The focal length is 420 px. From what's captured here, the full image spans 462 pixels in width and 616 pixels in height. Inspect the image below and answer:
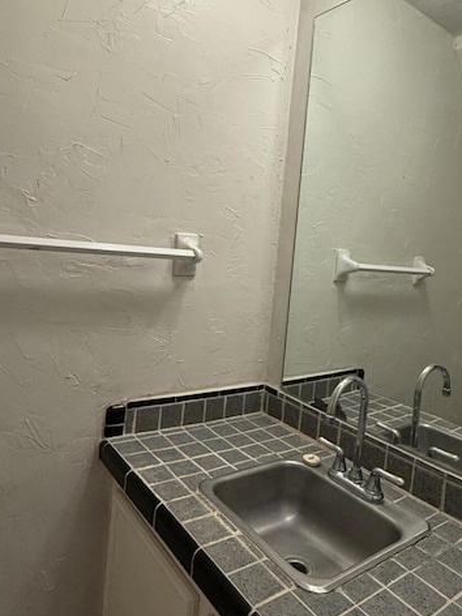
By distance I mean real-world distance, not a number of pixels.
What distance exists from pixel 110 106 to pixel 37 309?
20.1 inches

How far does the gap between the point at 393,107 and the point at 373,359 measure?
2.38 feet

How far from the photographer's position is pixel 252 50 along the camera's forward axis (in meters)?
1.16

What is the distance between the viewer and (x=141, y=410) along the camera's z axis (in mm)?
1166

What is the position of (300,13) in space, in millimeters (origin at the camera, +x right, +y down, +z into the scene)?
(221, -928, 1232)

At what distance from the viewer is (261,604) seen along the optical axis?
67 cm

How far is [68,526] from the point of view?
1.12 metres

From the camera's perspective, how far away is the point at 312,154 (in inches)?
49.0

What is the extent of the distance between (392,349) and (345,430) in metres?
0.25

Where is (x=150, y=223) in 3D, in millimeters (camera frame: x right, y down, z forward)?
(-207, -227, 1089)

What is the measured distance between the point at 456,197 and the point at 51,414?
1.14 metres

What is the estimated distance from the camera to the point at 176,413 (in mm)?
1224

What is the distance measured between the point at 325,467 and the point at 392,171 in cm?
82

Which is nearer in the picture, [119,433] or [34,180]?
[34,180]

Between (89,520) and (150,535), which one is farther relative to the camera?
(89,520)

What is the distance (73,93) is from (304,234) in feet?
2.42

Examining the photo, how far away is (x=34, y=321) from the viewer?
3.22ft

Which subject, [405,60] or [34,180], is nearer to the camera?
[34,180]

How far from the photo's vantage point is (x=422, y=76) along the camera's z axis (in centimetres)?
111

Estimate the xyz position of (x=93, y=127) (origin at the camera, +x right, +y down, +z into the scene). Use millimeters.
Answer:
(-325, -435, 970)

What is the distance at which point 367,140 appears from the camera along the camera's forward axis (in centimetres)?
121
